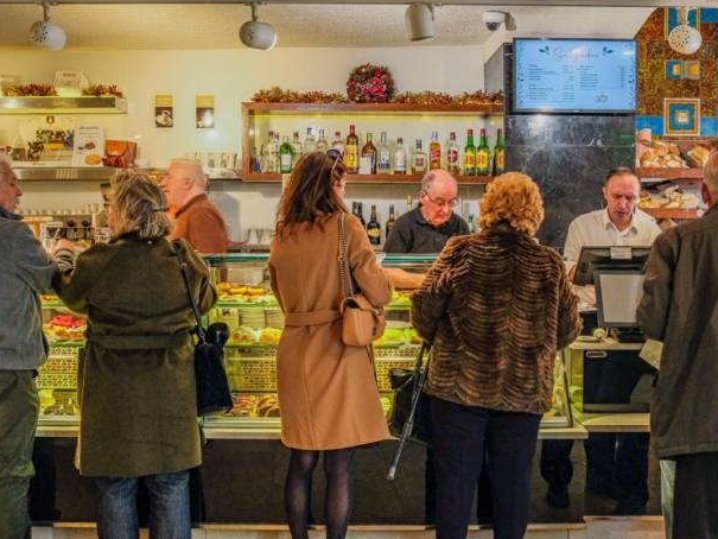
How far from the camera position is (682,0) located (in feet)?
17.3

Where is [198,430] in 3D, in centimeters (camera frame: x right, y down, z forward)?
(-64, 65, 329)

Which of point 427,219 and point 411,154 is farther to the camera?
point 411,154

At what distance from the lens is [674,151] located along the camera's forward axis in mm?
6556

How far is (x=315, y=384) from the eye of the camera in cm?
319

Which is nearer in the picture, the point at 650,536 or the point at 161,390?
the point at 161,390

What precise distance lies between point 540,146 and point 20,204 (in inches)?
176

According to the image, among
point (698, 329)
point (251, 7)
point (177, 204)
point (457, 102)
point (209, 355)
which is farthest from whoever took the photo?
point (457, 102)

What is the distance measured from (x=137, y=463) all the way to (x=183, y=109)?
15.2ft

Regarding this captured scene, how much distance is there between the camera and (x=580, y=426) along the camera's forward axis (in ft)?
12.1

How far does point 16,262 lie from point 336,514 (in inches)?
64.1

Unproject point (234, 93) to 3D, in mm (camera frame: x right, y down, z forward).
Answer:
(-1086, -1535, 7133)

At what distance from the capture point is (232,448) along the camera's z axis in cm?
366

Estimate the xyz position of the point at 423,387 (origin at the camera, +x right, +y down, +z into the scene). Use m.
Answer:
(0.26, 0.48, 3.32)

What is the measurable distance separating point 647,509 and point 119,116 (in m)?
5.38

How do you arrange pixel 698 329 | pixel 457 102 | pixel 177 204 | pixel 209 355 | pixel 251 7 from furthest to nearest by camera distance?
pixel 457 102
pixel 251 7
pixel 177 204
pixel 209 355
pixel 698 329

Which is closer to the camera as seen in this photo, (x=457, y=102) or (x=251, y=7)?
(x=251, y=7)

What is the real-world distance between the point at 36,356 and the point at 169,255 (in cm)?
77

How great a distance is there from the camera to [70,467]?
368 cm

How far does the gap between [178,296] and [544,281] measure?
1375 millimetres

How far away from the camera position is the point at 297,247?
10.4 feet

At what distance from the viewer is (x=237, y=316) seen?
387cm

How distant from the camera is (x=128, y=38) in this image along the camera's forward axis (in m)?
6.65
